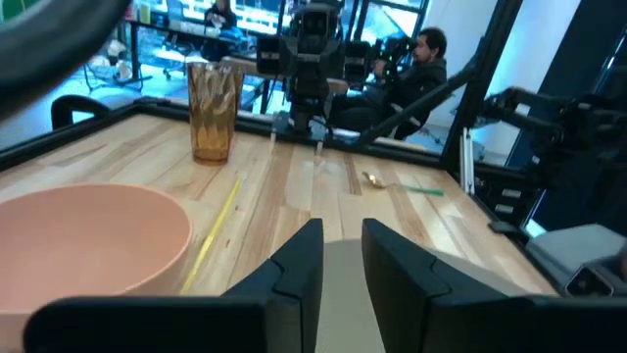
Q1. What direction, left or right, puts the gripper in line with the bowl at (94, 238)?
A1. Left.

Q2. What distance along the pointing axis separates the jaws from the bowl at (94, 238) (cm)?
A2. Looks like 15.9 cm.

